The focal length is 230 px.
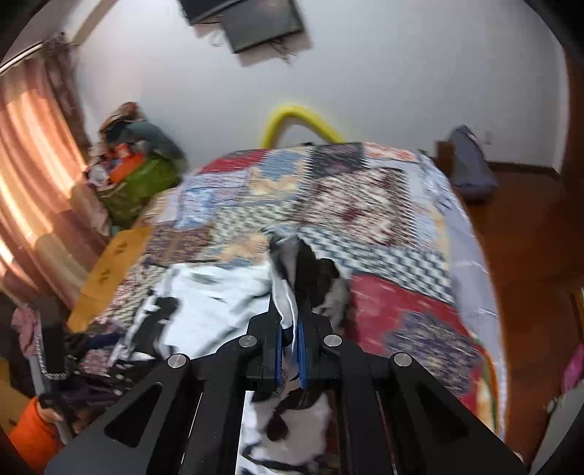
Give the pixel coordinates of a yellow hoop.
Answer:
(295, 121)

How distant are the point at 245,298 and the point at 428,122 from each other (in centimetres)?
137.6

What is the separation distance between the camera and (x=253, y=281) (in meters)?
0.302

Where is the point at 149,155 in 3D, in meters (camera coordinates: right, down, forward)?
(-1.001, -0.647, 1.354)

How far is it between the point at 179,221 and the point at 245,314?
469 mm

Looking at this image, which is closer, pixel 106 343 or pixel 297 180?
pixel 106 343

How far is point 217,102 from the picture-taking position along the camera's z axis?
118.2cm

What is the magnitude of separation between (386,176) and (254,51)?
1.094 metres

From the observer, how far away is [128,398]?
0.153 ft

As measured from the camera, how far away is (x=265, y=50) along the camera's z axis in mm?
896

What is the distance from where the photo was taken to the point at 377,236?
14.30 inches

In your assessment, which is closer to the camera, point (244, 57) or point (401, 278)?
point (401, 278)

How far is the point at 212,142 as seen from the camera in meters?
1.417

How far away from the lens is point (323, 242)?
321mm

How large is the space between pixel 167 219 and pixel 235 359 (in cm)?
69.3

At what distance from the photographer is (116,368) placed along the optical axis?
18.3cm

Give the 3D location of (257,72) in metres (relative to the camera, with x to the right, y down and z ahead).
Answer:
(-0.155, -0.966, 1.004)

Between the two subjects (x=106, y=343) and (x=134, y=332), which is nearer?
(x=106, y=343)
